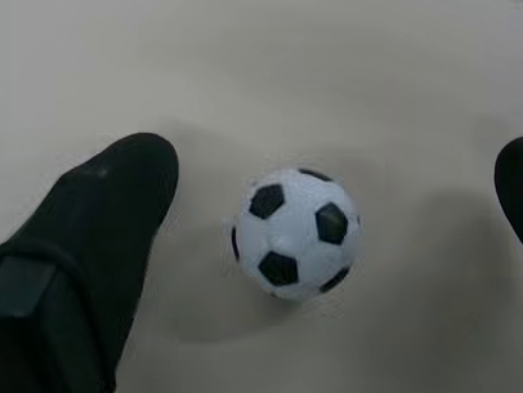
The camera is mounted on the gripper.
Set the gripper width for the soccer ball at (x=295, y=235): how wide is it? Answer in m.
0.020
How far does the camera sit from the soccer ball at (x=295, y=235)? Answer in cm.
8.2
